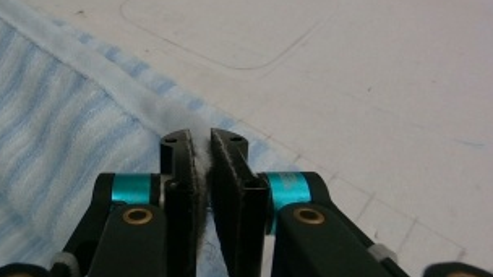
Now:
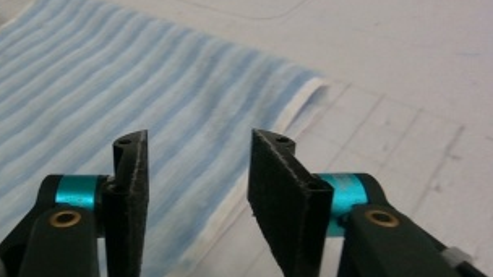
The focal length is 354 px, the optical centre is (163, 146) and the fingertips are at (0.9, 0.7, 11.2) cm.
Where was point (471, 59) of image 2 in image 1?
[473, 150]
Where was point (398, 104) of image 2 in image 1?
[390, 209]
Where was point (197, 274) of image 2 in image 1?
out of view
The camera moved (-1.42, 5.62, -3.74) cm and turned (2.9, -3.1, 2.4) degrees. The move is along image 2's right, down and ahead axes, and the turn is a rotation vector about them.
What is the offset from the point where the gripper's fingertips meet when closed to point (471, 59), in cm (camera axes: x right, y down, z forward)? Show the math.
Same point in image 1: (473, 150)
Lens distortion: small
Without the rotation = (473, 150) rotated by (-2.9, 3.1, -2.4) degrees = (509, 155)
Shift in y = 155 - 59 = 96 px
Pixels from centre = 155 - 146 = 9 px
Depth = (focal length · move down - pixels from centre · move ahead) / shift = (354 · 5.62 - 9 · (-3.74)) / 96 = (1989.48 - (-33.66)) / 96 = 2023.14 / 96 = 21.1 cm
Right of the camera ≈ 18.6 cm
Down from the camera ≈ -5.3 cm
Offset = (right, down, depth) - fingertips = (18.6, -5.3, 21.1) - (0.9, 0.7, 11.2) = (17.7, -6.0, 9.9) cm
Between the fingers? no
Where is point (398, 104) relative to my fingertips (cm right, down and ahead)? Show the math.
Same point in image 1: (390, 209)
Lens distortion: small
Without the rotation = (390, 209) rotated by (-2.9, 3.1, -2.4) degrees = (423, 220)
Shift in y = 220 - 104 = 116 px
Pixels from centre = 220 - 146 = 74 px
Depth = (focal length · move down - pixels from centre · move ahead) / shift = (354 · 5.62 - 74 · (-3.74)) / 116 = (1989.48 - (-276.76)) / 116 = 2266.24 / 116 = 19.5 cm
Right of the camera = (x - centre x) · depth / focal length = (398 - 163) · 19.5 / 354 = 12.9 cm
Down from the camera = (y - centre y) · depth / focal length = (104 - 146) · 19.5 / 354 = -2.3 cm
Offset = (right, down, depth) - fingertips = (12.9, -2.3, 19.5) - (0.9, 0.7, 11.2) = (12.0, -3.0, 8.3) cm
Between the fingers? no
